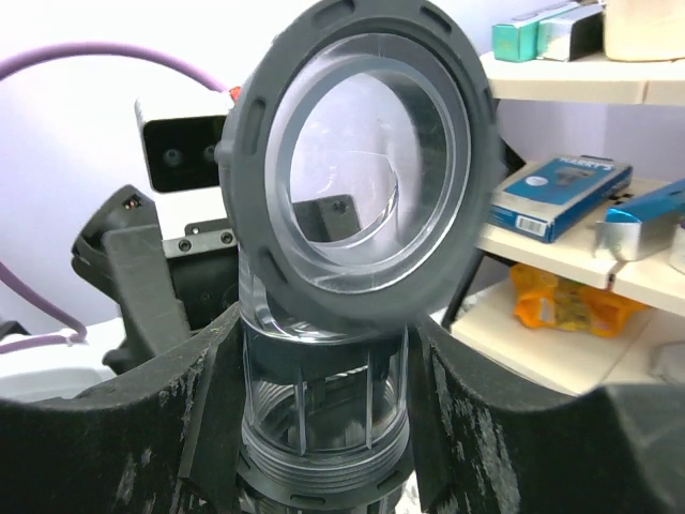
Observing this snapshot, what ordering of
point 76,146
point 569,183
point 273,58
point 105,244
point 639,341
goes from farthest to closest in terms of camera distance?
point 639,341 → point 569,183 → point 76,146 → point 105,244 → point 273,58

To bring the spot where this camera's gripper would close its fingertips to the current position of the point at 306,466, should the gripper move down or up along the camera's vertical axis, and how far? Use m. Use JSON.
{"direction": "down", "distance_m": 0.035}

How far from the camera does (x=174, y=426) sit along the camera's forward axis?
0.256ft

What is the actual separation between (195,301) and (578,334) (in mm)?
631

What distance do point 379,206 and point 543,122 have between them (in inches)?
28.16

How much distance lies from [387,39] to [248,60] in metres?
0.51

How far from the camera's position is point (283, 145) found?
0.274 ft

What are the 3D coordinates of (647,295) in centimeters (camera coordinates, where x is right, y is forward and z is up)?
(30.9, 42.5, -3.7)

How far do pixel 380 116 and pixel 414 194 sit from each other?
20 mm

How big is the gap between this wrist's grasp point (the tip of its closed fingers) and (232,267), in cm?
7.9

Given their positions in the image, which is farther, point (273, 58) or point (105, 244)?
point (105, 244)

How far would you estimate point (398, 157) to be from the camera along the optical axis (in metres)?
0.10

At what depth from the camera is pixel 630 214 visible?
444 mm

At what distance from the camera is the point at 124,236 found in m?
0.18

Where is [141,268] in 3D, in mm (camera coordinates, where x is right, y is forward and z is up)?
(-85, 174, -4)

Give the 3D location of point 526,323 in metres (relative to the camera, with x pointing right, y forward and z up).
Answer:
(0.289, 0.670, -0.103)

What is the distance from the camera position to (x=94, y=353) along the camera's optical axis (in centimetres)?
33.1

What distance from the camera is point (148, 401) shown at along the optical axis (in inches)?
2.70

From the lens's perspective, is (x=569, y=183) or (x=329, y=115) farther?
(x=569, y=183)

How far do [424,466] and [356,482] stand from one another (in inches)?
0.78

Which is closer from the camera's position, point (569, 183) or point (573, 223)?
point (573, 223)

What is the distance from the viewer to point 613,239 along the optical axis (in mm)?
453

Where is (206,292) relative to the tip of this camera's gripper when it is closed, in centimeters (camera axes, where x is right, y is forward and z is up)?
(-6.1, 5.2, 0.4)

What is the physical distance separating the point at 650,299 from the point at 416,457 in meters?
0.42

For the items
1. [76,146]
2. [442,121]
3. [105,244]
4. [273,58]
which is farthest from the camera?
[76,146]

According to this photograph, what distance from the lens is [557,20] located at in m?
0.44

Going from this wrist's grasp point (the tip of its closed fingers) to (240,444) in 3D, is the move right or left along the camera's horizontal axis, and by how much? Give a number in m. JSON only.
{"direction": "left", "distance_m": 0.024}
